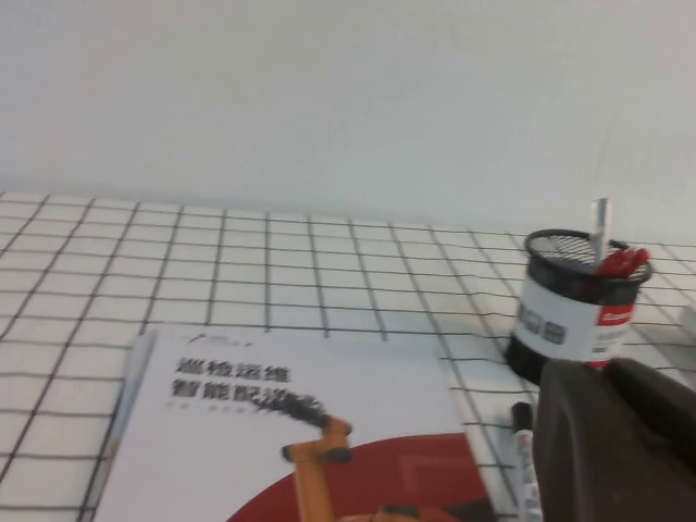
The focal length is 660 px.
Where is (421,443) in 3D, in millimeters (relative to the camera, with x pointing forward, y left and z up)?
(421, -51, -111)

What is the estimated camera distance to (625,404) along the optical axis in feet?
0.308

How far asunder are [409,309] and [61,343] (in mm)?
286

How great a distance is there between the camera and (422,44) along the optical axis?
0.700 meters

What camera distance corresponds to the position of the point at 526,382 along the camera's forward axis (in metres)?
0.503

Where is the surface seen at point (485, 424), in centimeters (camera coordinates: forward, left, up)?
(44.9, -9.8, -10.5)

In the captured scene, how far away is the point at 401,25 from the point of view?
2.262ft

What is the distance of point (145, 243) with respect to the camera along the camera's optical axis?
65.9 cm

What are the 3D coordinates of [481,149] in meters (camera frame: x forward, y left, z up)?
(0.763, -0.162, 0.139)

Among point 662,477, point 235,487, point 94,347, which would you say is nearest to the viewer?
point 662,477

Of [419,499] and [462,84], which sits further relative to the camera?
[462,84]

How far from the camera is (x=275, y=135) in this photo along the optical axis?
2.410 ft

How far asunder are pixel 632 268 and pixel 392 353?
0.602ft

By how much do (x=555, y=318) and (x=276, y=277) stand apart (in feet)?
0.848

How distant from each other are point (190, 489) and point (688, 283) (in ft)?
1.917

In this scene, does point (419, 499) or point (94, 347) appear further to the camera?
point (94, 347)

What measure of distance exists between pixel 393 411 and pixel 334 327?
0.117 metres

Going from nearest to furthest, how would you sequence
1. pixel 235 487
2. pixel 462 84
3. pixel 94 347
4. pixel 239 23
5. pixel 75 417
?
1. pixel 235 487
2. pixel 75 417
3. pixel 94 347
4. pixel 239 23
5. pixel 462 84

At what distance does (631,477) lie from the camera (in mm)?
73

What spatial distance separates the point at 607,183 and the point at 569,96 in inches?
4.86

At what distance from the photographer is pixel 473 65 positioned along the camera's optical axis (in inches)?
28.18

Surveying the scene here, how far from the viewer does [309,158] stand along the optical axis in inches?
29.51

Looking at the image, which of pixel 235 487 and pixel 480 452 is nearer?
pixel 235 487
